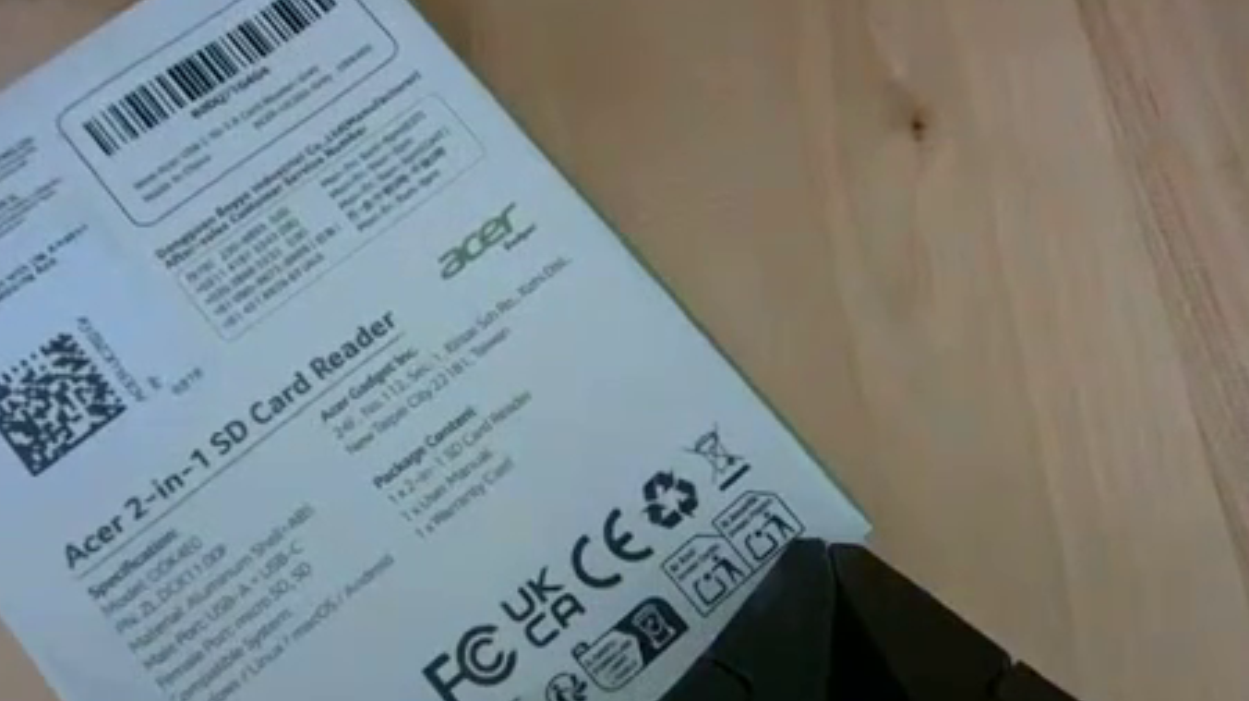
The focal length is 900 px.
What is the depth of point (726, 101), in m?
0.130
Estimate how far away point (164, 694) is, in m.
0.099
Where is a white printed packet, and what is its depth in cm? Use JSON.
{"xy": [350, 364], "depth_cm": 10.6}
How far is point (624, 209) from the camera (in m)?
0.127
